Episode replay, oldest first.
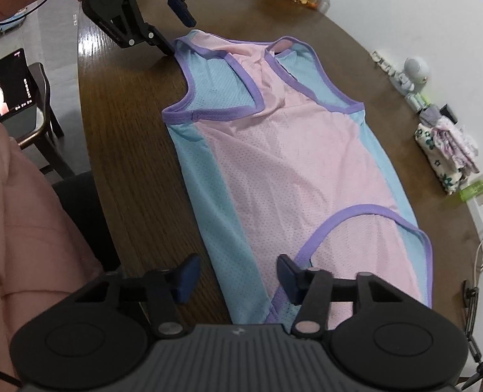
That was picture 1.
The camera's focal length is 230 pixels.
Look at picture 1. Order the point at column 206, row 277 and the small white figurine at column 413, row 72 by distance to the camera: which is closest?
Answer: Pretty sure it's the point at column 206, row 277.
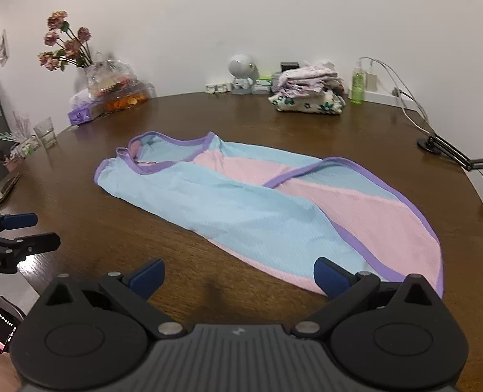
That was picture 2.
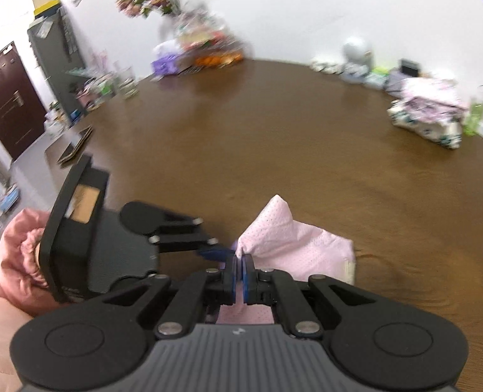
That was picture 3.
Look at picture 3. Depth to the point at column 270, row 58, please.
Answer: Estimated at 74.6 cm.
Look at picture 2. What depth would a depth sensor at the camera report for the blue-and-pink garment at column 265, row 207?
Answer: 25.5 cm or so.
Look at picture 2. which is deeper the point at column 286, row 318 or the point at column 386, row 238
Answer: The point at column 386, row 238, by depth.
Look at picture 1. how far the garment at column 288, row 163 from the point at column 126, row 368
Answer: Roughly 20.4 cm in a straight line.
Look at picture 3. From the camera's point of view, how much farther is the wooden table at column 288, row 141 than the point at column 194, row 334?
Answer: Around 34.8 cm deeper.
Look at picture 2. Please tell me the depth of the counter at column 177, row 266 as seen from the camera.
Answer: Estimated at 21.7 cm.
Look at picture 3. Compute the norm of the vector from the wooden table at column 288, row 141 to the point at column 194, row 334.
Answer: Just about 38.4 cm.
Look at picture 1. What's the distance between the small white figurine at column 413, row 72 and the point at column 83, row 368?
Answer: 75.7 cm
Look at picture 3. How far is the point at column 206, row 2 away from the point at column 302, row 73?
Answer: I'd say 53.0 cm.
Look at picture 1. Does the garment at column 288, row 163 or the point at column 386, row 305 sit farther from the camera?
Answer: The garment at column 288, row 163 is further away.
